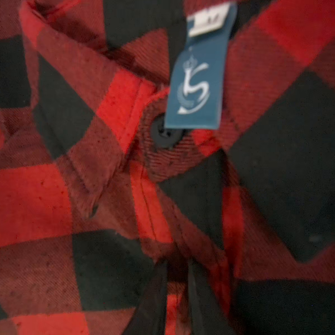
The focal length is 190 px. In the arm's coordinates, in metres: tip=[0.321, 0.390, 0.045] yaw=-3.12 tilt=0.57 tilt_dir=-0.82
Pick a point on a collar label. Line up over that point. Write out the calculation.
Collar label: at (198, 78)
Where the gripper would land: (174, 270)
Gap right in the picture ≈ 0.020 m
Gap up in the picture ≈ 0.078 m
Picture right, in the arm's axes = (cos(yaw), sin(yaw)) = (cos(-3.12), sin(-3.12)) = (-1.000, -0.022)
Picture up, in the arm's axes = (-sin(yaw), cos(yaw)) = (0.022, -1.000)
Move = gap right · picture right + gap up · picture up = 0.020 · (-1.000, -0.022) + 0.078 · (0.022, -1.000) = (-0.018, -0.078) m
New position = tip + move = (0.321, 0.390) + (-0.018, -0.078) = (0.303, 0.312) m
Length of the move = √((-0.018)² + (-0.078)²) = 0.080 m
Lined up to begin with (within 0.02 m)? 0.080 ≥ 0.02, so no
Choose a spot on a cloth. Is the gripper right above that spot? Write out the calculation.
Cloth: at (27, 203)
Where the gripper would land: (174, 270)
Gap right in the picture ≈ -0.076 m
Gap up in the picture ≈ 0.030 m
Picture right, in the arm's axes = (cos(yaw), sin(yaw)) = (cos(-3.12), sin(-3.12)) = (-1.000, -0.022)
Picture up, in the arm's axes = (-sin(yaw), cos(yaw)) = (0.022, -1.000)
Move = gap right · picture right + gap up · picture up = -0.076 · (-1.000, -0.022) + 0.030 · (0.022, -1.000) = (0.077, -0.028) m
New position = tip + move = (0.321, 0.390) + (0.077, -0.028) = (0.398, 0.362) m
Length of the move = √(0.077² + (-0.028)²) = 0.082 m
Lined up (within 0.02 m)? 0.082 ≥ 0.02, so no
